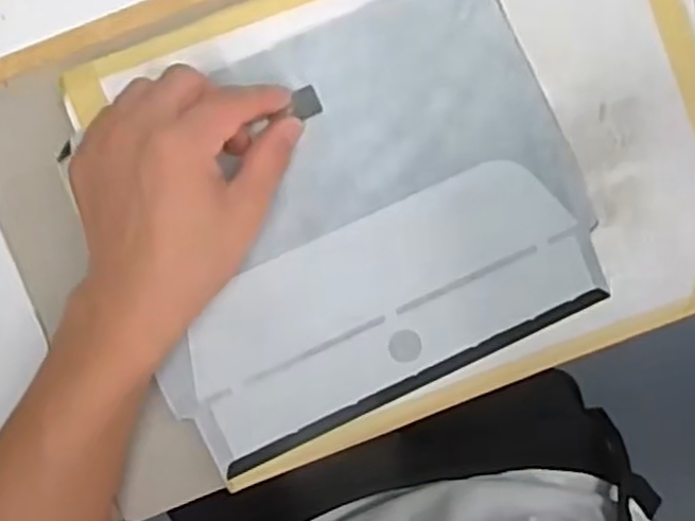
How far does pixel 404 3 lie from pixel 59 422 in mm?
280

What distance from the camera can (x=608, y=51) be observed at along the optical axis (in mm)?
443

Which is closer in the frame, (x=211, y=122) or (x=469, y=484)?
(x=211, y=122)

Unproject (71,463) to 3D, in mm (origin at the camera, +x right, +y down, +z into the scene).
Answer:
(-131, 97, 374)

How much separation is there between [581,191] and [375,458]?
317mm

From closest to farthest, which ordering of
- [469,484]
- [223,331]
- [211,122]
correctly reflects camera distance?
[211,122] → [223,331] → [469,484]

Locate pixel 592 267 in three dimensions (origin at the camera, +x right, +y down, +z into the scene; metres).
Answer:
(0.136, 0.004, 0.431)

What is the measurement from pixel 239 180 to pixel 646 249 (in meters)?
0.23

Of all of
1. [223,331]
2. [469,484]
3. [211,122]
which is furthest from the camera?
[469,484]

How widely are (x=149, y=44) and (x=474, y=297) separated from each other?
22.2 centimetres

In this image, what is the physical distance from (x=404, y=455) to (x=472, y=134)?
0.32 meters

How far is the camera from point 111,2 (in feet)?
1.47

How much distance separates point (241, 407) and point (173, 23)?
0.21 metres

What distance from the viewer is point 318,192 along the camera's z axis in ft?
1.41

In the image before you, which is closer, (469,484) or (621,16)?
(621,16)

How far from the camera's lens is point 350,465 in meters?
0.64

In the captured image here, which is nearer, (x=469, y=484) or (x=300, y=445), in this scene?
(x=300, y=445)

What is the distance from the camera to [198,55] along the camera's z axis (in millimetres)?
441

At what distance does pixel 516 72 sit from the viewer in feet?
1.44

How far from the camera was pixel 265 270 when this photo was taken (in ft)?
1.39

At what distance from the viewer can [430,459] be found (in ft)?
2.15

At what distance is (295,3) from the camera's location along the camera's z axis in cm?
45.7

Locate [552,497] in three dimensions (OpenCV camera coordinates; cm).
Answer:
(15.2, 17.5, 55.9)
